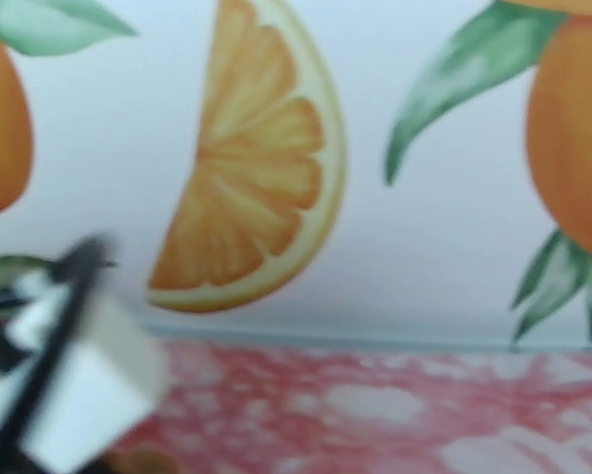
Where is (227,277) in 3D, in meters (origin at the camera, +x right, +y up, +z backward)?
(-0.067, -0.040, -0.559)

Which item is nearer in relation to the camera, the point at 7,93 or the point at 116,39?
the point at 116,39

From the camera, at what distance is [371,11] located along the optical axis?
0.380m

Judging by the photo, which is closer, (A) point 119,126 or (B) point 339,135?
(B) point 339,135

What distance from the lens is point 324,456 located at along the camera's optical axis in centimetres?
44.1

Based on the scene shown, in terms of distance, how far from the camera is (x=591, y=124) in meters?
0.384

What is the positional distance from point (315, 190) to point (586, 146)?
0.737 feet

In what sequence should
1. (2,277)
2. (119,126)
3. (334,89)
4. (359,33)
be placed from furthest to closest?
(2,277)
(119,126)
(334,89)
(359,33)

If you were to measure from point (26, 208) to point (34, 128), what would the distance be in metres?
0.106

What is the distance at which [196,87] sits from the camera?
1.467ft

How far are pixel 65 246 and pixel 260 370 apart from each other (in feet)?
0.829

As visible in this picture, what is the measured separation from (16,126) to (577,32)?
0.505 metres

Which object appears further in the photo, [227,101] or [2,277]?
[2,277]

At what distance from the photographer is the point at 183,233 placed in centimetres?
53.9

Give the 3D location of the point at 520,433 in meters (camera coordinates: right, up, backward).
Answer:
(0.184, -0.162, -0.424)

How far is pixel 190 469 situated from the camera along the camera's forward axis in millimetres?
445

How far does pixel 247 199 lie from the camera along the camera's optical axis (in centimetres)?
50.0

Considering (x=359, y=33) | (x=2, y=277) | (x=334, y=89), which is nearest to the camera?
(x=359, y=33)

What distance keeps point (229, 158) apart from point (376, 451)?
0.271 m

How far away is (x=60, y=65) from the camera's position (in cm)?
46.3

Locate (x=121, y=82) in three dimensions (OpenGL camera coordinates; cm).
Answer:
(-14.9, 13.1, -46.0)

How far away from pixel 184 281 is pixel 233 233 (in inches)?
3.46

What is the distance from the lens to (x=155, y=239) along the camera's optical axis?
21.75 inches
